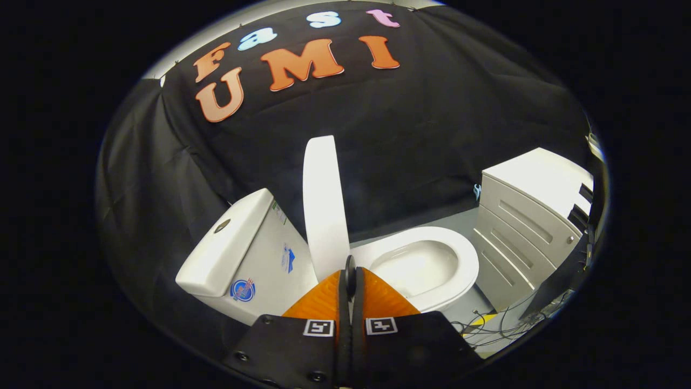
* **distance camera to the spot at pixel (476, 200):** 108.7 centimetres
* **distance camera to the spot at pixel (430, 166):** 97.5 centimetres
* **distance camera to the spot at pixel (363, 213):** 113.0 centimetres
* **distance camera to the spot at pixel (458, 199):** 110.4 centimetres
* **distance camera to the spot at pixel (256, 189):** 97.3 centimetres
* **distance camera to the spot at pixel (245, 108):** 69.4 centimetres
